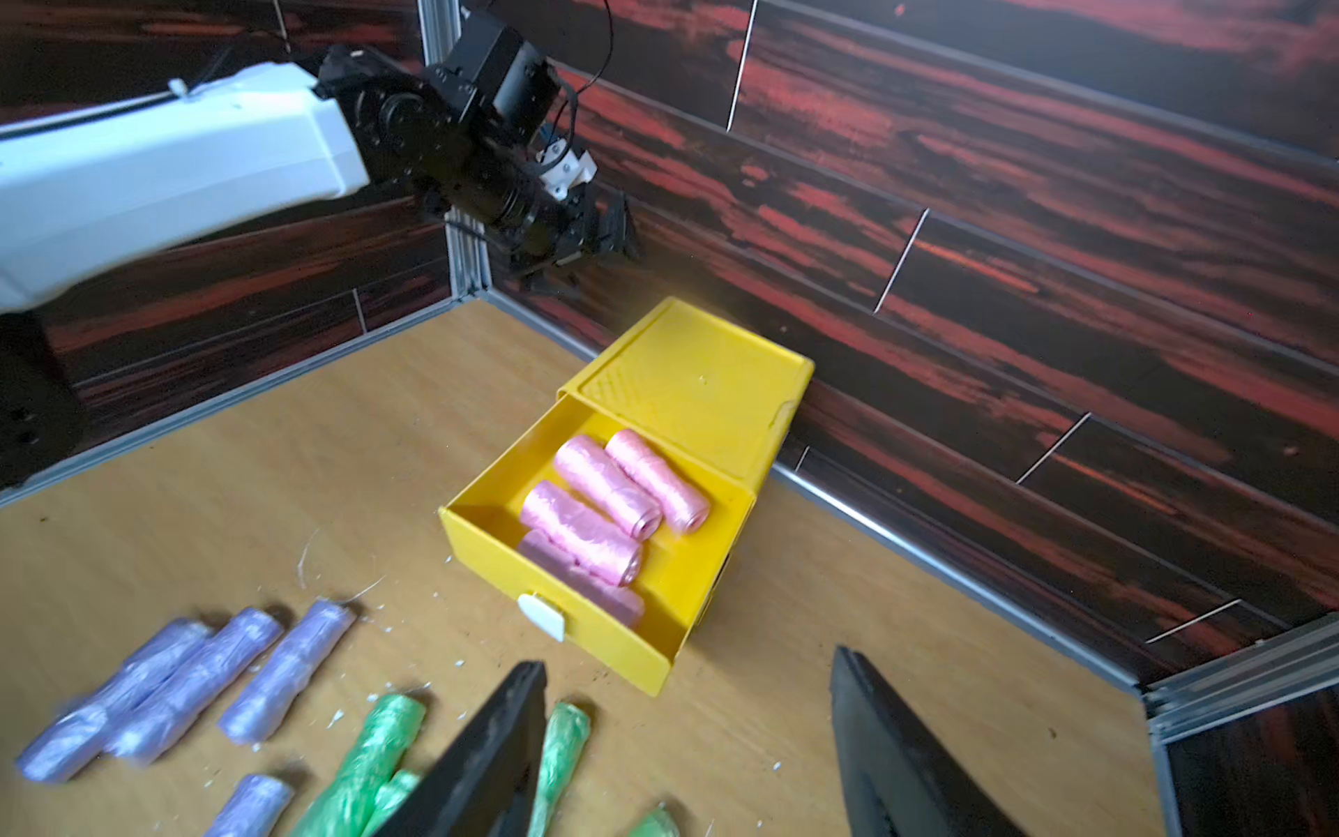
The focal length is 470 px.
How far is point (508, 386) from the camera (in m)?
0.717
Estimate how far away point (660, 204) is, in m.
0.612
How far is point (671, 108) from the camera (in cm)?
54.4
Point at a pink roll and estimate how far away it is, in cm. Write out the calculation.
Location: (607, 553)
Opposite edges: (528, 496), (636, 574)
Span in the image = √((636 − 528)² + (574 − 496)²) = 133 px
True span ≈ 10.3 cm
Distance from the camera = focal length × true span ÷ span in the image = 470 × 10.3 ÷ 133 = 36.4 cm
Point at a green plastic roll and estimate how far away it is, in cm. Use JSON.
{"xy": [365, 759], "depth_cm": 35.8}
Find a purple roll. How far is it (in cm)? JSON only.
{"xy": [253, 716], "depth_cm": 36.6}
